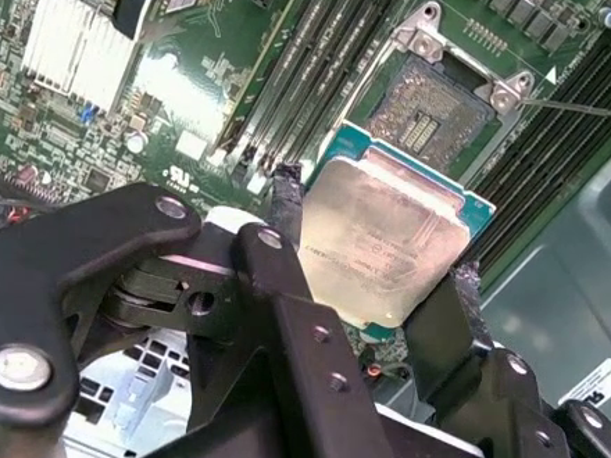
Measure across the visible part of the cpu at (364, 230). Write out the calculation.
True size: about 4.2 cm
Edge pixels: (305, 196), (442, 275)
Size in pixels = sqrt((442 - 305)^2 + (275 - 196)^2) = 158 px
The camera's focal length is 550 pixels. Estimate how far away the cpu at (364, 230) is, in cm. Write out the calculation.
Distance from the camera = focal length * true size / size in pixels = 550 * 4.2 / 158 = 14.6 cm
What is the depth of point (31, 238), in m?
0.078
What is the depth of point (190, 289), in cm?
10.1
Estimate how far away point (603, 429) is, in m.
0.109
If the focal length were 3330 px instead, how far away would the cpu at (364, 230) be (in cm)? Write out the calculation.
Distance from the camera = focal length * true size / size in pixels = 3330 * 4.2 / 158 = 88.5 cm
